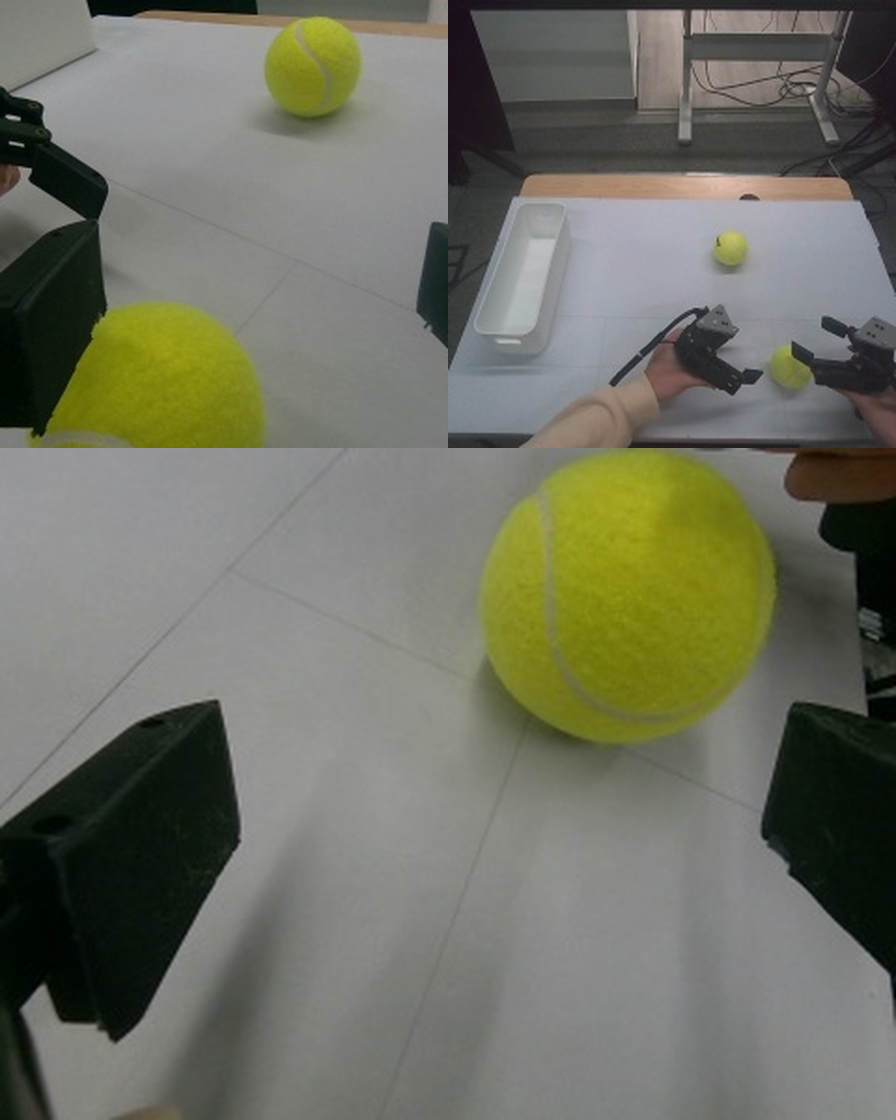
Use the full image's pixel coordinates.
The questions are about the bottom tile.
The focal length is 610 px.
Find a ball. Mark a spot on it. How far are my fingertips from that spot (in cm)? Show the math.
Where the fingertips would meet: at (488, 757), depth ≈ 10.8 cm
Ball: at (628, 597), depth ≈ 11.9 cm
Ahead = object depth - fingertip depth = 11.9 - 10.8 = 1.1 cm
Right of the fingertips ≈ 2.8 cm
Down from the fingertips ≈ -3.2 cm
Distance = √(ahead² + right² + down²) = √(1.1² + 2.8² + (-3.2)²) = 4.4 cm
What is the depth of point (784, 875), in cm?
16.1
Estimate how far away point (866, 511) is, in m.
0.203
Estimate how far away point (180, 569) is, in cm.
16.4
